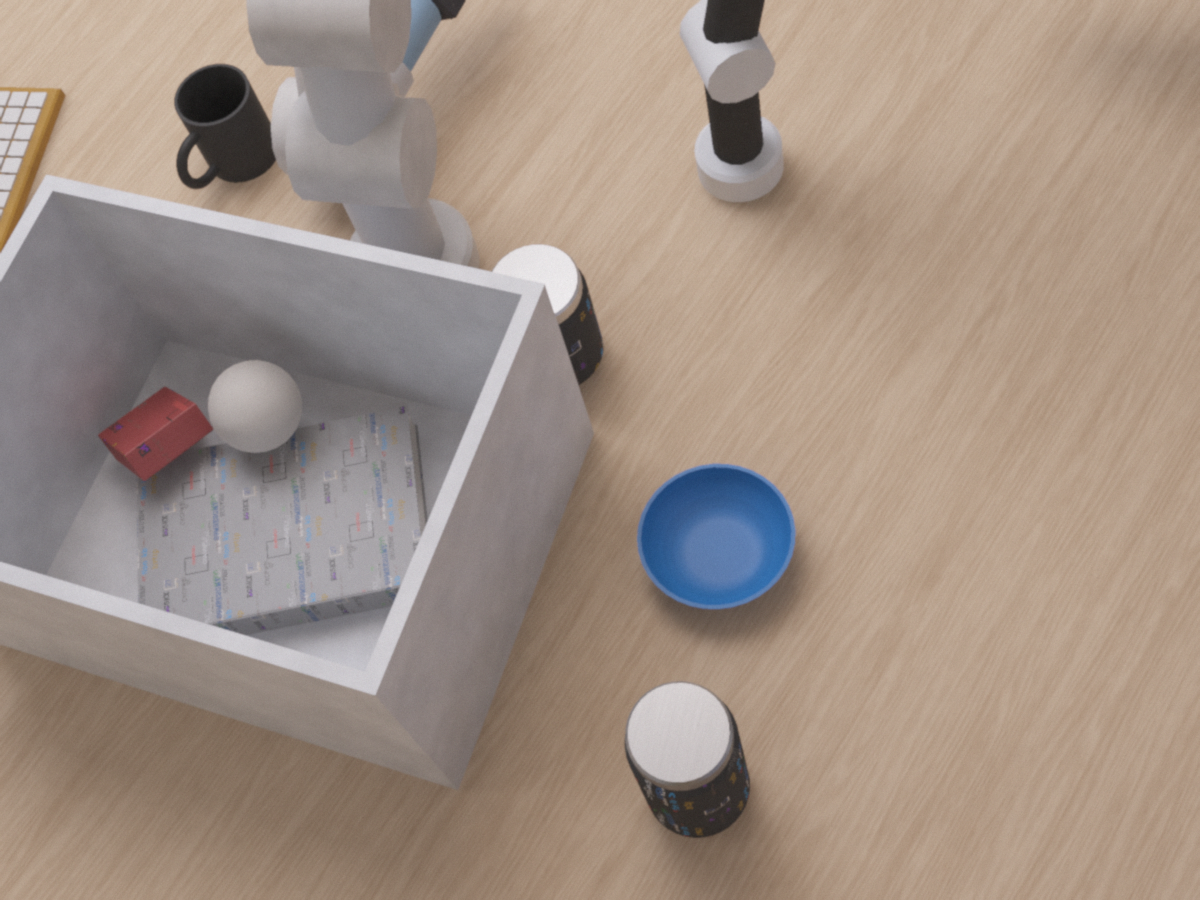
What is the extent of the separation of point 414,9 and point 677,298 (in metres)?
0.335

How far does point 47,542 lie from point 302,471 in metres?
0.216

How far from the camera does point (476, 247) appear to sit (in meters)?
1.341

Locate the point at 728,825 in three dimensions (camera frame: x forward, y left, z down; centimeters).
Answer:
(109.2, -8.9, 25.9)

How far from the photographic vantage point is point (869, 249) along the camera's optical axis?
129.8 centimetres

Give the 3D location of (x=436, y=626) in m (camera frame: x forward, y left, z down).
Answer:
(1.022, 0.106, 0.114)

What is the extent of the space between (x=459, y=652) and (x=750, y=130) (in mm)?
494

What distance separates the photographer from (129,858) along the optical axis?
45.55 inches

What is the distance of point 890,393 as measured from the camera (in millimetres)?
1236

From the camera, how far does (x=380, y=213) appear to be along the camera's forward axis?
4.026ft

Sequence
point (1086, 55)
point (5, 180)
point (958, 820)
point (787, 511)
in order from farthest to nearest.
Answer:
point (5, 180)
point (1086, 55)
point (787, 511)
point (958, 820)

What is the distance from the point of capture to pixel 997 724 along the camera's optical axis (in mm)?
1107

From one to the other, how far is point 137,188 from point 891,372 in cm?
70.3

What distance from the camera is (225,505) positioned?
1.237 meters

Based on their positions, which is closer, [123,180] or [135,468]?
[135,468]

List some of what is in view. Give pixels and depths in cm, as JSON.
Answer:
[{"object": "box", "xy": [155, 432], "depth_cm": 122.1}, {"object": "ball", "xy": [255, 406], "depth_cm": 119.9}]

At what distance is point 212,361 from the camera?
134.1 cm

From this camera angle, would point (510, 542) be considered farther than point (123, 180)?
No
